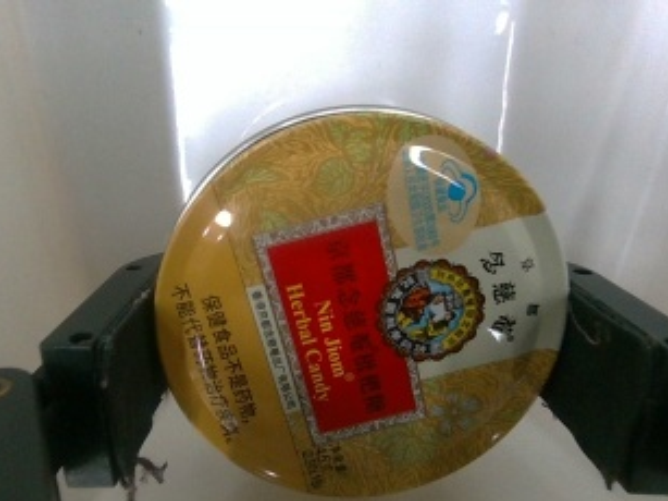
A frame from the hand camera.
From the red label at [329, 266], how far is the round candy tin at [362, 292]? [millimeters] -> 7
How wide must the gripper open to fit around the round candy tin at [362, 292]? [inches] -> 2.7
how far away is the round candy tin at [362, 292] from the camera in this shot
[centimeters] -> 7.6
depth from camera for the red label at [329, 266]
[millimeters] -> 75
